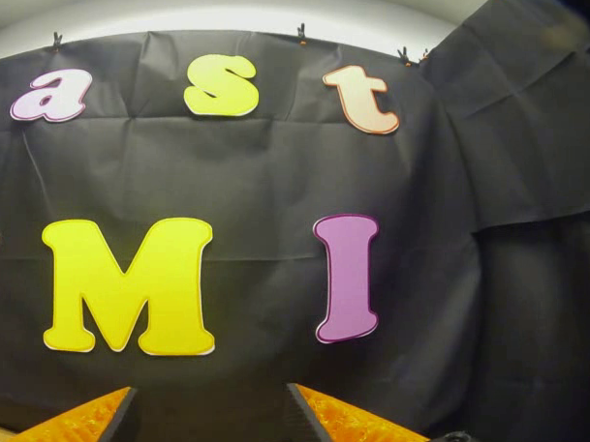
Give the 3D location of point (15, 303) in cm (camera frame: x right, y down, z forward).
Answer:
(-54.8, 17.6, 40.9)

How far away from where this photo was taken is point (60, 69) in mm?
579

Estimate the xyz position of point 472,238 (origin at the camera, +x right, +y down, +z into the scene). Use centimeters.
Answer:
(51.2, 3.6, 77.9)

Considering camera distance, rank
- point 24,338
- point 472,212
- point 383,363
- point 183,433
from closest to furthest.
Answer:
point 24,338 → point 183,433 → point 383,363 → point 472,212

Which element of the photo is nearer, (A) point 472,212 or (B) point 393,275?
(B) point 393,275

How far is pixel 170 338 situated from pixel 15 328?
0.342 metres

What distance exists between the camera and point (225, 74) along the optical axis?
0.741 m

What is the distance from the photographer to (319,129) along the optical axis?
0.768 meters

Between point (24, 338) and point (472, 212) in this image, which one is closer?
point (24, 338)

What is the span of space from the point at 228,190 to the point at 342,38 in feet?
2.912

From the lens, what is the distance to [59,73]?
572mm

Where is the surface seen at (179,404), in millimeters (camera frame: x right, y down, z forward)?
(-206, 412, 480)

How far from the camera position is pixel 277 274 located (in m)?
0.584

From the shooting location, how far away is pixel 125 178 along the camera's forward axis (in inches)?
21.86

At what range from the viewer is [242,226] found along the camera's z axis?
0.595m

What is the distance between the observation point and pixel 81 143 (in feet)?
1.803

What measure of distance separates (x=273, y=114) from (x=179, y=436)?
2.908ft

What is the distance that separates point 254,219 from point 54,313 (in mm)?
453

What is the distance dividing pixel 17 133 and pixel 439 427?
56.56 inches

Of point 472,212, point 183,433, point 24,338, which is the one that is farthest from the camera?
point 472,212

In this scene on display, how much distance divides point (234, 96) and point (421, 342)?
825 mm

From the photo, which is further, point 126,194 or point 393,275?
point 393,275

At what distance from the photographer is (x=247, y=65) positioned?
77.9cm
